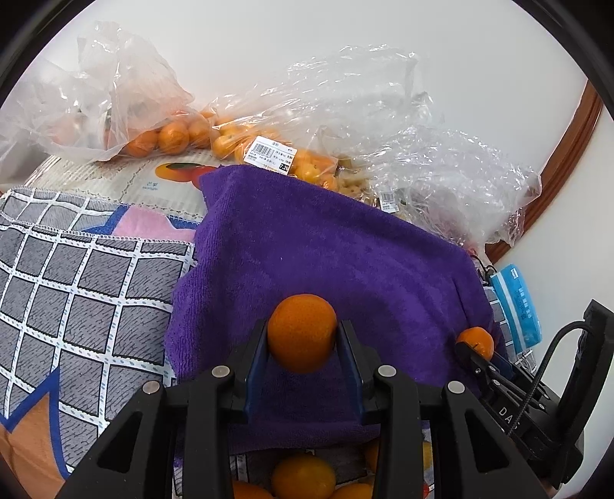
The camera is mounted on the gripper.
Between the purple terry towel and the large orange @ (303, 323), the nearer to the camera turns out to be the large orange.
